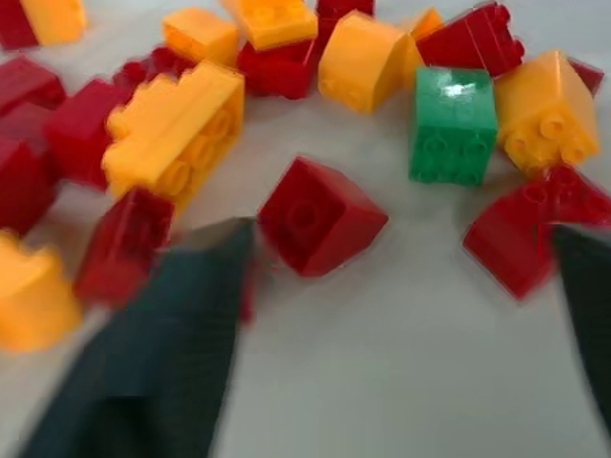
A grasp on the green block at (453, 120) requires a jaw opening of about 3.0 centimetres.
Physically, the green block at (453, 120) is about 4.6 centimetres in length.
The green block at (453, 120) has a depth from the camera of 19.3 centimetres.
